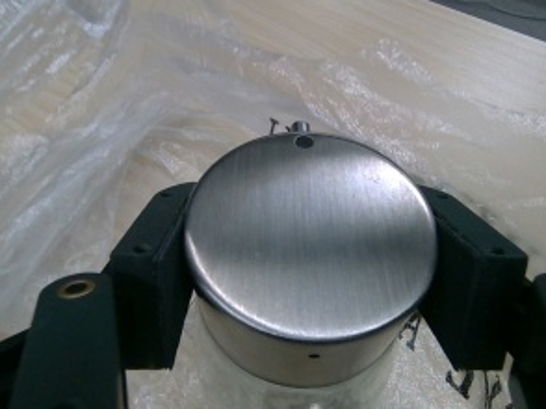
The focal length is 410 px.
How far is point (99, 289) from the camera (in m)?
0.063
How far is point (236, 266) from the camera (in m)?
0.067
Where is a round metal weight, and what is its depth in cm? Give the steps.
Position in the image: (311, 229)
Endpoints: (188, 260), (435, 260)
Size in the image = 435 − 188 = 247 px
Actual size ≈ 4.2 cm
Depth = focal length × actual size / size in the image = 410 × 4.2 / 247 = 7.0 cm
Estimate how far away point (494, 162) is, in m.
0.127
